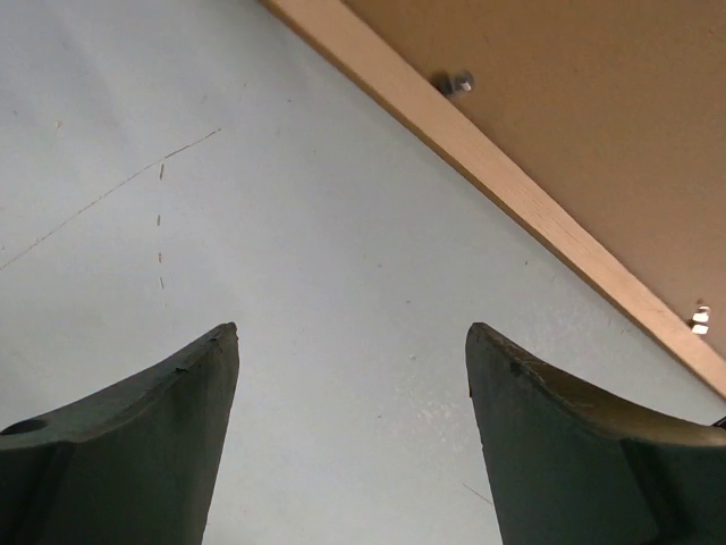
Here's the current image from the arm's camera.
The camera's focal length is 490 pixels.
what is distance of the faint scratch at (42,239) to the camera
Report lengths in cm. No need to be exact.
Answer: 18
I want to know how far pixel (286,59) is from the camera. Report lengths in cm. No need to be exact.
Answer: 19
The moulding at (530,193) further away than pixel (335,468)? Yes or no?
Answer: No.
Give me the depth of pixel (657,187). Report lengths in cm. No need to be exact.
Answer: 24
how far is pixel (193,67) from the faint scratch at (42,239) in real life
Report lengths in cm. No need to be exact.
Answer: 9
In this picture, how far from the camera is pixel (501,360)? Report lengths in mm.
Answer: 114
